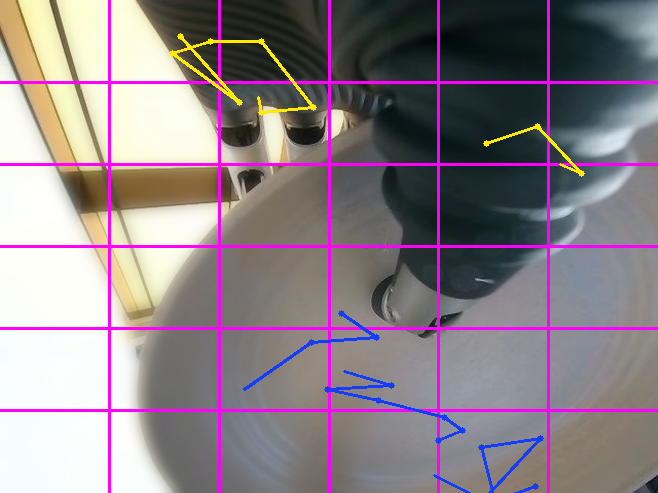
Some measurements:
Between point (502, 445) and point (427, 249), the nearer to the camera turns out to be point (427, 249).
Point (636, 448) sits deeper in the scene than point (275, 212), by 7 cm.
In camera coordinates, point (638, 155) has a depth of 11 cm.
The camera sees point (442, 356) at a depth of 15 cm.
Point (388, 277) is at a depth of 13 cm.
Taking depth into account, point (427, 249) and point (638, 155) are 9 cm apart.
